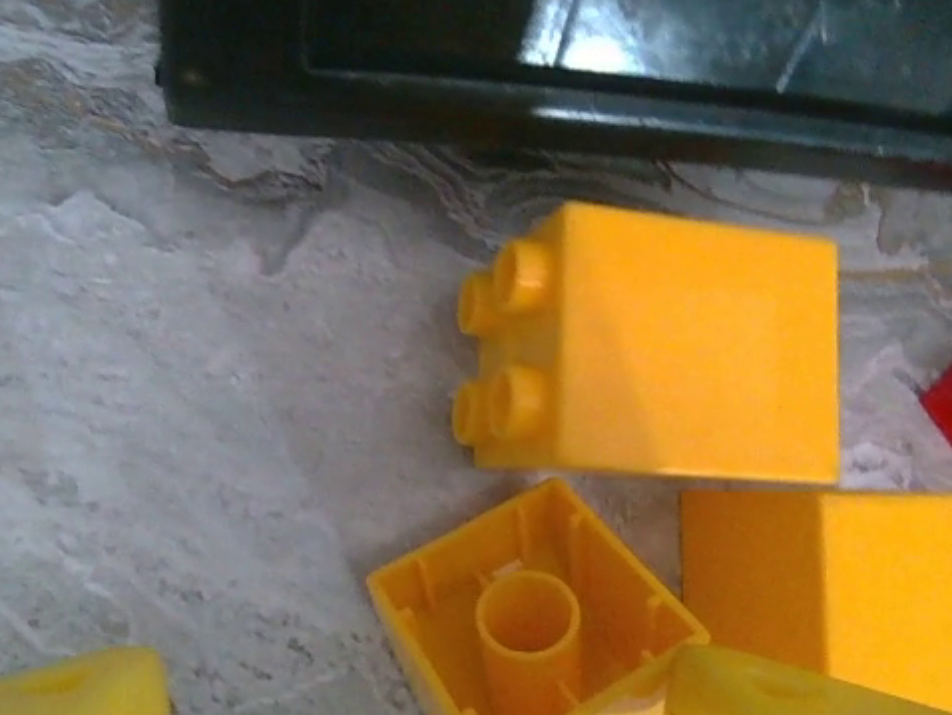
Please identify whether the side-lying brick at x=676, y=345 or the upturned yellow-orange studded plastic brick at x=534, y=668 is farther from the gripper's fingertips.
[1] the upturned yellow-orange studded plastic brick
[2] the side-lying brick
2
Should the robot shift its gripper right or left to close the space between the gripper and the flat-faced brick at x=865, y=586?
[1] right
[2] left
1
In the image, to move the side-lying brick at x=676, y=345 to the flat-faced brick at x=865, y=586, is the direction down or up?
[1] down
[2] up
1
